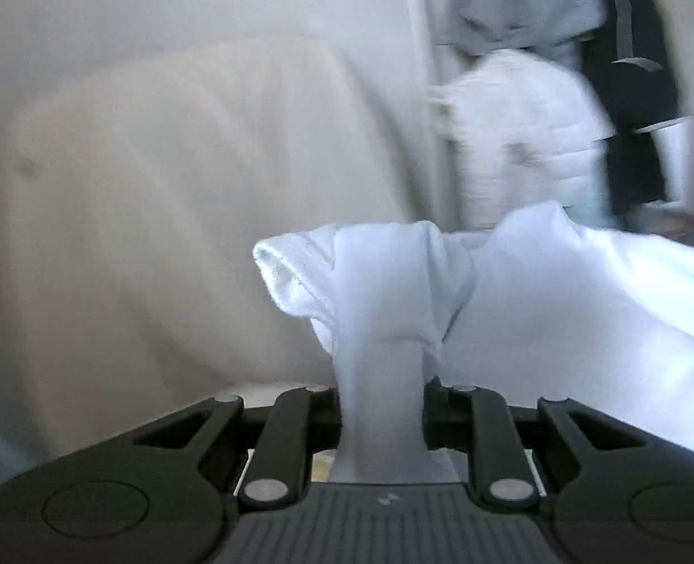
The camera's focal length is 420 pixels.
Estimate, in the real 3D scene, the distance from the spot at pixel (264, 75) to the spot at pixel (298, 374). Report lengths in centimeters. 57.6cm.
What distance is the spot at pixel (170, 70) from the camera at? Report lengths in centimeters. 65.1cm.
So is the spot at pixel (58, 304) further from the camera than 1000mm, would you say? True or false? False.
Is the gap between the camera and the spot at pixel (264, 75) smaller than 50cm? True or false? False.
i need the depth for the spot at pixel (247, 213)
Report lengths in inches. 29.3in.
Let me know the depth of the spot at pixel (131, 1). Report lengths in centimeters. 76.8cm.
